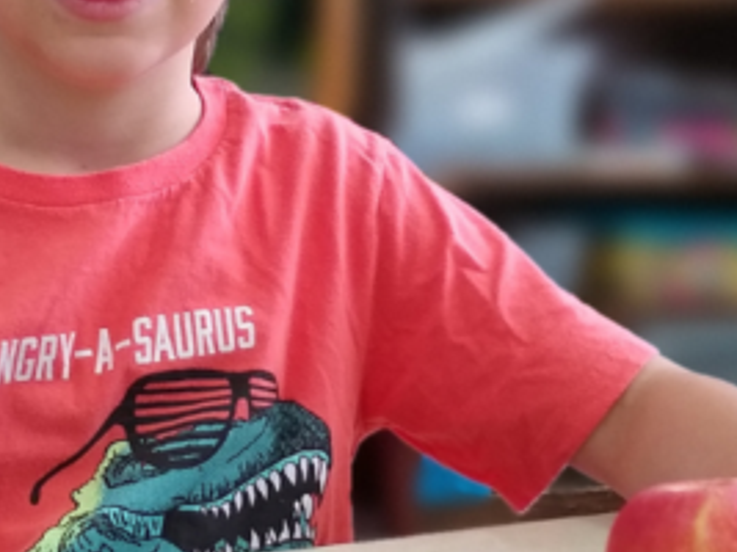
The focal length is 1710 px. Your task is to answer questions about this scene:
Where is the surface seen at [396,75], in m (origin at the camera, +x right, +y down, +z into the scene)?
(0.04, -0.33, 2.83)

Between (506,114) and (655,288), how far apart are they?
45cm

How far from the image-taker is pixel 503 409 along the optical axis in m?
0.82

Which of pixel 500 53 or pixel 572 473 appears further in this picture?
pixel 500 53

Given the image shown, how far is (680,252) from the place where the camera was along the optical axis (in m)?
3.20

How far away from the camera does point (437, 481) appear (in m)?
2.94

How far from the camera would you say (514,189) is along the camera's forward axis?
318 cm

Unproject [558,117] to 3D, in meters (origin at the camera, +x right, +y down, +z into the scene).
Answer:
(0.34, -0.28, 3.08)

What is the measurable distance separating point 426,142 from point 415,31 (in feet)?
0.77

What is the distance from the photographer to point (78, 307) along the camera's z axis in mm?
745

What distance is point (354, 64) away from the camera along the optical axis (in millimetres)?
2877

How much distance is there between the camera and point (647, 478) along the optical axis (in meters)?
0.77

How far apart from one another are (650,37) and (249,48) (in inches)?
40.1

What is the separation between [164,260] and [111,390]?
67mm

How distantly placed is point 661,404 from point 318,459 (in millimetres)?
160

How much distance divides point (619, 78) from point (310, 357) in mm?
2574

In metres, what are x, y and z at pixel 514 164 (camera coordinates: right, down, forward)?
(0.25, -0.19, 2.99)

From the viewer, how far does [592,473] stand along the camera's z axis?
2.66ft

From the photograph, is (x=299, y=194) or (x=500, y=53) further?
(x=500, y=53)

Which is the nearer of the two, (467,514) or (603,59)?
(467,514)

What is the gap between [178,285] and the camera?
2.52ft
